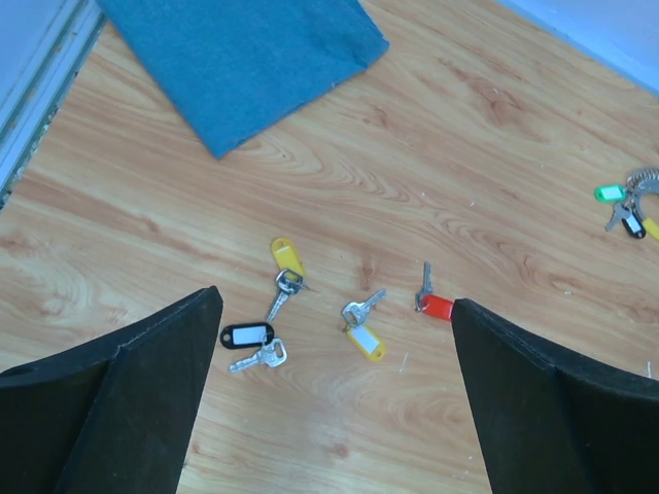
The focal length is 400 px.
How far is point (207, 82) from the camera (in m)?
0.384
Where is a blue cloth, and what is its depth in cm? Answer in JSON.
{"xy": [237, 64], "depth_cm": 39.6}
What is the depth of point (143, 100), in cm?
38.0
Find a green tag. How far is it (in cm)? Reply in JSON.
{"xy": [614, 192], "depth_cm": 53.7}
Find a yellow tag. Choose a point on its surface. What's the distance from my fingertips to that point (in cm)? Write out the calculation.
Where the fingertips would meet: at (333, 300), depth ≈ 14.9 cm
Yellow tag: at (362, 337), depth ≈ 40.3 cm
Ahead = object depth − fingertip depth = 40.3 − 14.9 = 25.4 cm
Right of the fingertips ≈ 2.8 cm
Down from the fingertips ≈ 6.8 cm
Straight-line distance = √(ahead² + right² + down²) = √(25.4² + 2.8² + 6.8²) = 26.4 cm
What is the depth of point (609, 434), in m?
0.063
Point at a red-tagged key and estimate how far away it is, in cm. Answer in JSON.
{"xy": [436, 306], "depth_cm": 43.0}
